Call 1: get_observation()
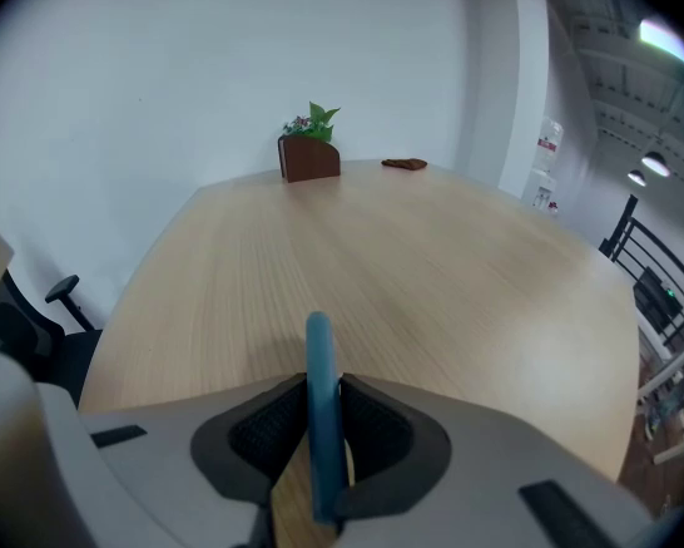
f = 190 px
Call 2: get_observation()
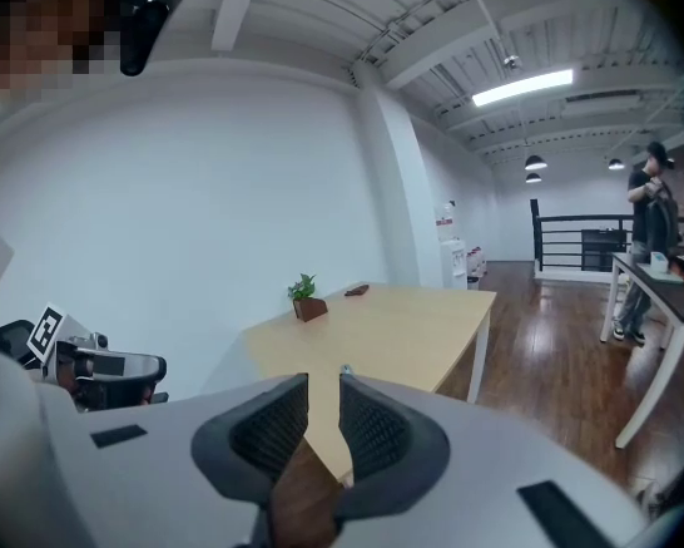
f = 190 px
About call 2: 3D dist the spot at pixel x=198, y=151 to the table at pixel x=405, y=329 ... 138.7 centimeters.
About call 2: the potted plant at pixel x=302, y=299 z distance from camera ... 94.4 centimeters.
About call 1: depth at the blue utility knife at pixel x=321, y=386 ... 9.2 centimeters.
